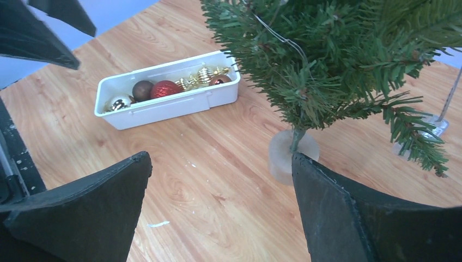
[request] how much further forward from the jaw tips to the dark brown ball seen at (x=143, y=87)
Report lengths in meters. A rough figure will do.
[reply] 0.28m forward.
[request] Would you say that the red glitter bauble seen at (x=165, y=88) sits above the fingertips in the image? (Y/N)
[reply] Y.
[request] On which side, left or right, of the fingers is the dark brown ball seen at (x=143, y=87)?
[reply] Left.
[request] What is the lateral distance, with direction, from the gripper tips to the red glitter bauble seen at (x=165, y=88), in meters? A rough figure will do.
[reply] Roughly 0.11m left for the red glitter bauble seen at (x=165, y=88).
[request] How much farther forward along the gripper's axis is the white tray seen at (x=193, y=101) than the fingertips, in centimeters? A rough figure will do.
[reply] Close to 24cm.
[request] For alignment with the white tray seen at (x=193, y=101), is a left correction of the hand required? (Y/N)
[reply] Y
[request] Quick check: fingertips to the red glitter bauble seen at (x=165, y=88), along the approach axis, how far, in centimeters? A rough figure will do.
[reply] 26cm more.
